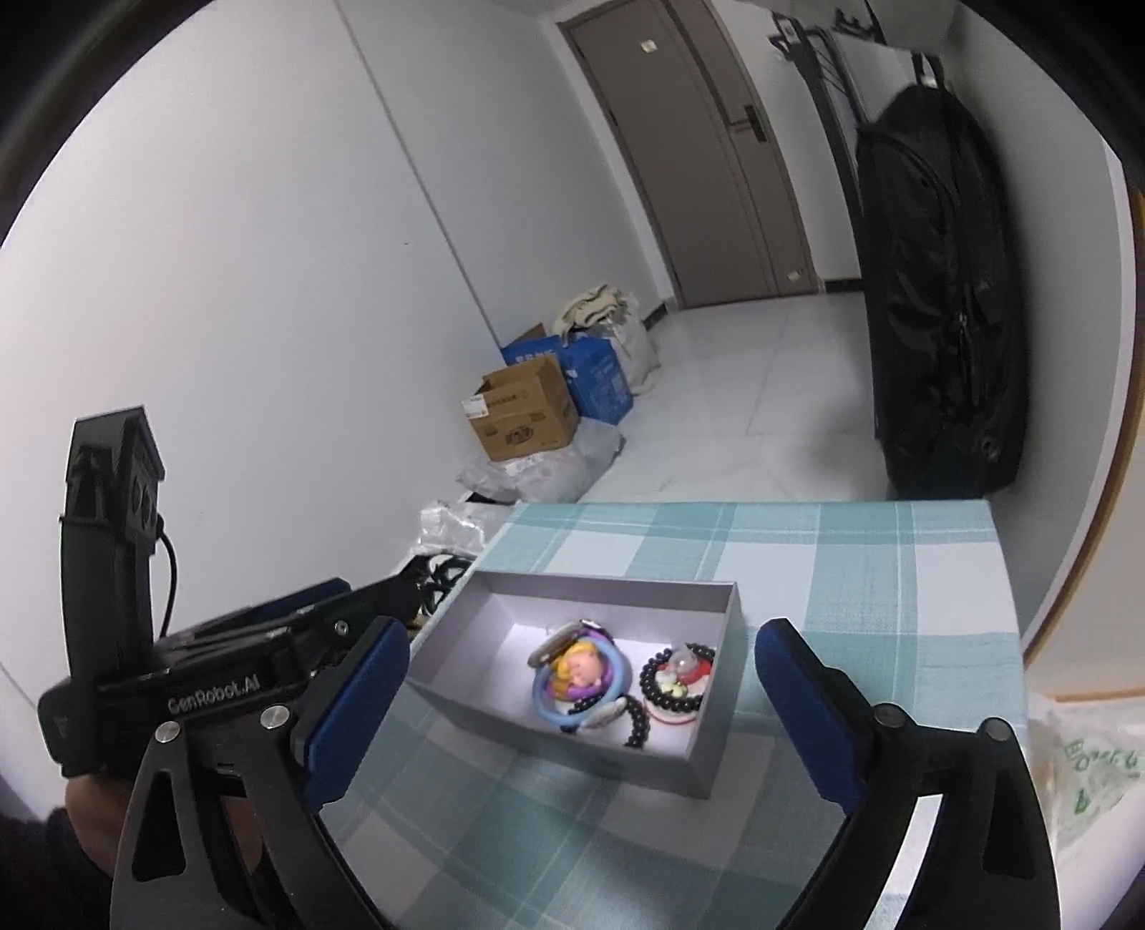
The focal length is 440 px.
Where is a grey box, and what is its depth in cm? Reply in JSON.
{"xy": [471, 669], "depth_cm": 28.9}
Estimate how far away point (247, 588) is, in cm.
78.9
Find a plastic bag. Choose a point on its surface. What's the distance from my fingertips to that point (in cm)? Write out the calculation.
Where the fingertips would meet: at (588, 617), depth ≈ 12.9 cm
Plastic bag: at (558, 476), depth ≈ 116.4 cm
Ahead = object depth - fingertip depth = 116.4 - 12.9 = 103.5 cm
Right of the fingertips ≈ -7.0 cm
Down from the fingertips ≈ -9.0 cm
Straight-line distance = √(ahead² + right² + down²) = √(103.5² + (-7.0)² + (-9.0)²) = 104.1 cm
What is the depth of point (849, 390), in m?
1.16
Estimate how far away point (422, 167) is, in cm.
105.4
